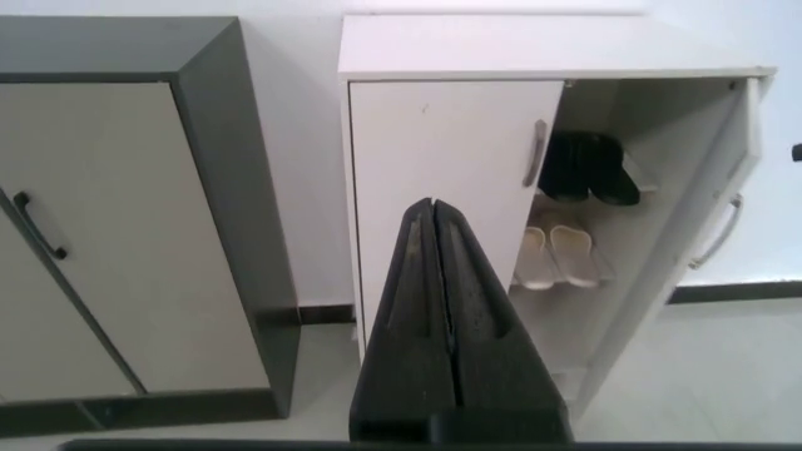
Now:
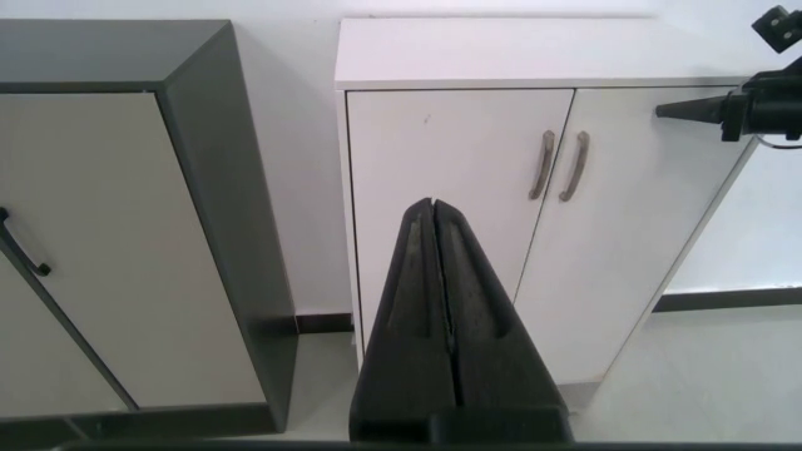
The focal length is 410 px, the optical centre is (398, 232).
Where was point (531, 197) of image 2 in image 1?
[525, 184]
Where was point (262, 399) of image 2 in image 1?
[266, 384]
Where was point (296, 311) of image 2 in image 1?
[299, 302]
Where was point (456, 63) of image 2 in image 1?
[453, 56]
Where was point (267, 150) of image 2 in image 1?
[272, 143]
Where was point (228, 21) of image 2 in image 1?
[236, 18]
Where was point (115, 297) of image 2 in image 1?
[127, 281]
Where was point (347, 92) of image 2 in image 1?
[350, 82]
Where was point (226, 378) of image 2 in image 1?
[231, 363]
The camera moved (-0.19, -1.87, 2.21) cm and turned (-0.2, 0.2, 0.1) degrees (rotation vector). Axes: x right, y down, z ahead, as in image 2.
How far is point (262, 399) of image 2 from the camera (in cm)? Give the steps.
Same point in image 1: (266, 384)
Lens distortion: small
With the camera's turn undone = (266, 384) rotated by (0.2, -0.2, -0.1) degrees = (265, 383)
Shift in y = 383 − 399 = -16 px
Pixels from centre = 383 − 232 = 151 px
Depth = (focal length × move down − pixels from centre × move ahead) / shift = (410 × (-1.87) − 151 × 2.21) / (-16) = (-766.7 − 333.71) / (-16) = -1100.41 / (-16) = 68.8 cm
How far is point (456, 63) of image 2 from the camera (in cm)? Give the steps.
Same point in image 1: (453, 56)
Lens distortion: small
With the camera's turn undone = (453, 56) rotated by (0.2, -0.2, -0.1) degrees = (451, 54)
Shift in y = 54 − 63 = -9 px, too small to triangulate
Estimated depth ≈ 40.6 cm
